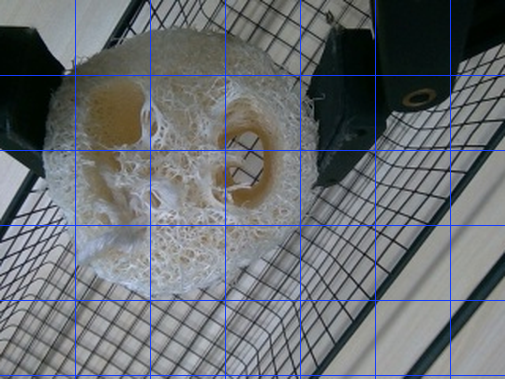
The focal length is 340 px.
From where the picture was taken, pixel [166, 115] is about 7.3 centimeters away.
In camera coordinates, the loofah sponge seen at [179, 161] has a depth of 7.4 centimeters.
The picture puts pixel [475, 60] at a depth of 21.3 centimeters.
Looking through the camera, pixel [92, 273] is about 21.6 centimeters away.
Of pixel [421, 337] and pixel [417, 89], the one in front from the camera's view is pixel [417, 89].
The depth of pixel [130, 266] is 7.5 centimeters.
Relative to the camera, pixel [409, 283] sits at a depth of 22.6 centimeters.
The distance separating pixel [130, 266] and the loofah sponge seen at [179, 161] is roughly 2.6 centimeters.
